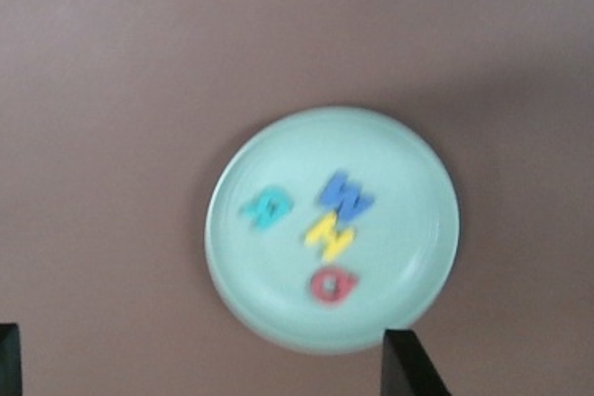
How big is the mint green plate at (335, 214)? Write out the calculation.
Real span ~ 20.1 cm
Opposite edges: (206, 230), (458, 230)
Apparent span = 458 - 206 = 252 px
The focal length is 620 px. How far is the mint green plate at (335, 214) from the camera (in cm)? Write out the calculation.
Depth = focal length * real span / apparent span = 620 * 20.1 / 252 = 49.5 cm
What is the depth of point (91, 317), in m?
0.529
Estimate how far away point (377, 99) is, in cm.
49.3
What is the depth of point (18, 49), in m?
0.484
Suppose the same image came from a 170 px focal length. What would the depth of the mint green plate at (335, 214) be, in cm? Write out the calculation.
Depth = focal length * real span / apparent span = 170 * 20.1 / 252 = 13.6 cm
